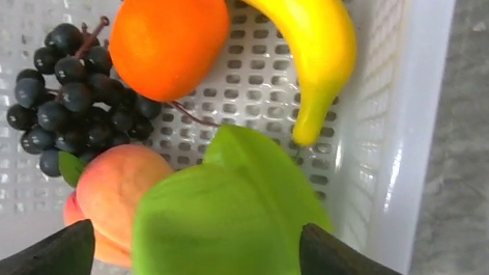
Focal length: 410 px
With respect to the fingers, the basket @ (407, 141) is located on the right.
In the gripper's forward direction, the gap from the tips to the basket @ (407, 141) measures 1.4 centimeters.
